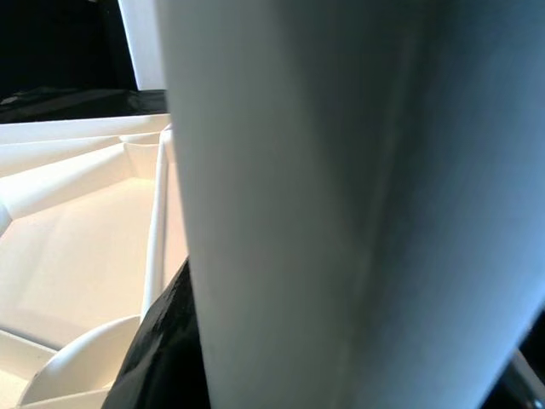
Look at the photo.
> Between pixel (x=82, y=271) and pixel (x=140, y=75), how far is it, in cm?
They're about 43.7cm apart.
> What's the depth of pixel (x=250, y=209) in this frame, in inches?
The depth is 2.2in.
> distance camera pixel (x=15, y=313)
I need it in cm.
Pixel (x=15, y=313) sits about 16.7cm away.
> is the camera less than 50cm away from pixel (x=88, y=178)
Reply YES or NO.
YES
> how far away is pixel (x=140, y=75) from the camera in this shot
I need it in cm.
The depth is 54.6cm.
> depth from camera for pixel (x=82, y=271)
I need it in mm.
194mm.
